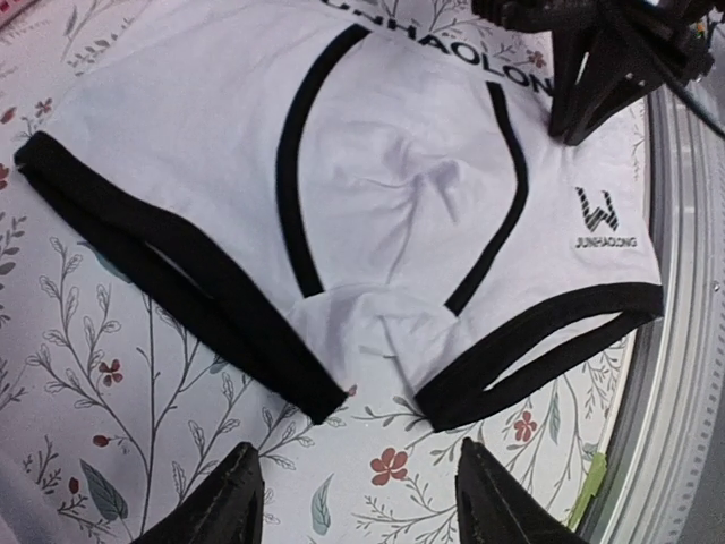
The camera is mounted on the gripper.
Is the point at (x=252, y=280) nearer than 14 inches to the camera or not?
yes
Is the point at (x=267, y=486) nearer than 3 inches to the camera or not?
no
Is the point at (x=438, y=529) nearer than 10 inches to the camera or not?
yes
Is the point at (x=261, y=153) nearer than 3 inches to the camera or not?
no
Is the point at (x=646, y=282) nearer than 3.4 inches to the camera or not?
no
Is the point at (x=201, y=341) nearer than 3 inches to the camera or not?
no
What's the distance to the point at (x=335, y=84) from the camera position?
approx. 7.5 inches
